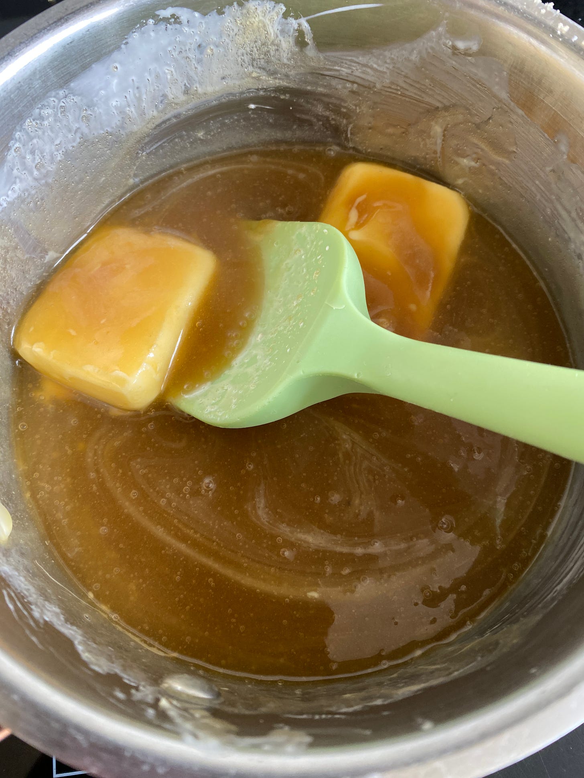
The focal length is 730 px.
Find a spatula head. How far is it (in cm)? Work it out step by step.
Pixel: (286, 328)
Edge pixels: (238, 426), (334, 229)
Apparent size = √((334 - 238)² + (426 - 229)²) = 219 px
True size ≈ 5.3 cm
Distance from the camera = focal length × true size / apparent size = 730 × 5.3 / 219 = 17.7 cm
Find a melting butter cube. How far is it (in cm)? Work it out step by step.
Pixel: (117, 314)
Edge pixels: (48, 376), (190, 243)
Apparent size = √((190 - 48)² + (376 - 243)²) = 195 px
True size ≈ 5.1 cm
Distance from the camera = focal length × true size / apparent size = 730 × 5.1 / 195 = 19.1 cm
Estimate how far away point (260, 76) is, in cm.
20.2
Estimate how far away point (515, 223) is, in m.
0.203
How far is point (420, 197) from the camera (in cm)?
19.8
